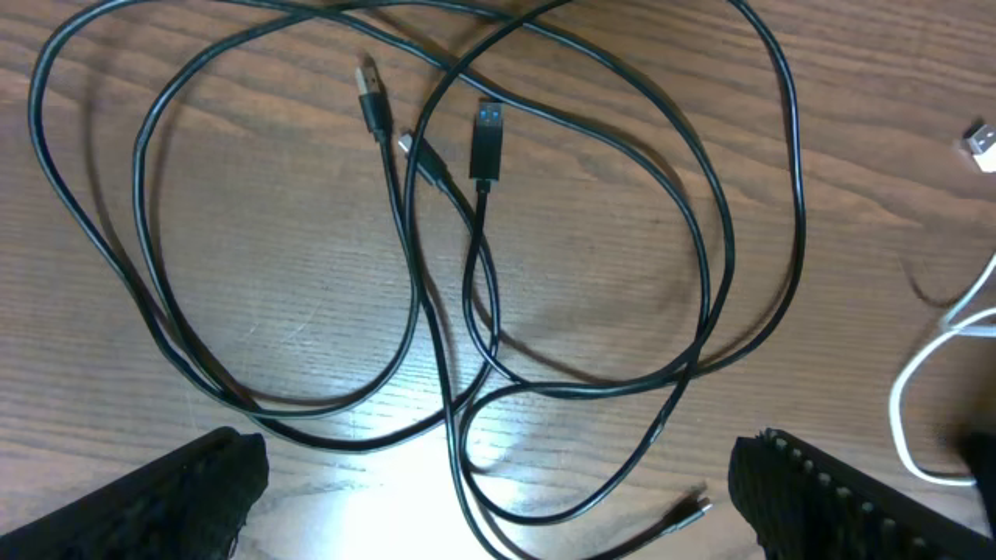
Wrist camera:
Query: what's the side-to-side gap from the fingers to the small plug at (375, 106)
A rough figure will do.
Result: 0.06 m left
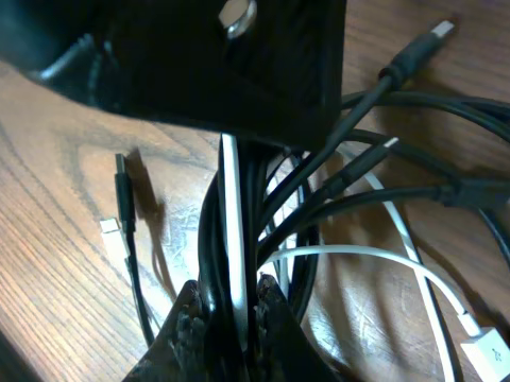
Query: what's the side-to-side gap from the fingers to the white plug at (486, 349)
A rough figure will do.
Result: 0.09 m right
